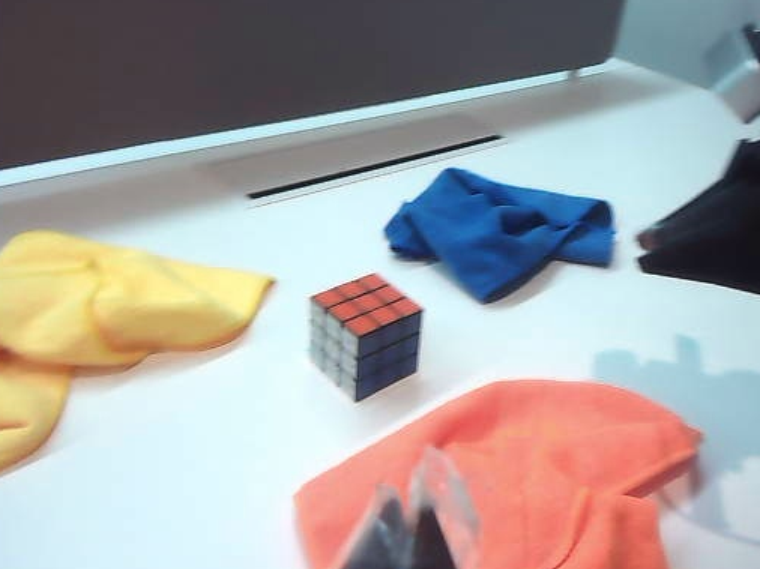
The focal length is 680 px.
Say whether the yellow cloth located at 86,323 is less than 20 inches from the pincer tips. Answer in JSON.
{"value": true}
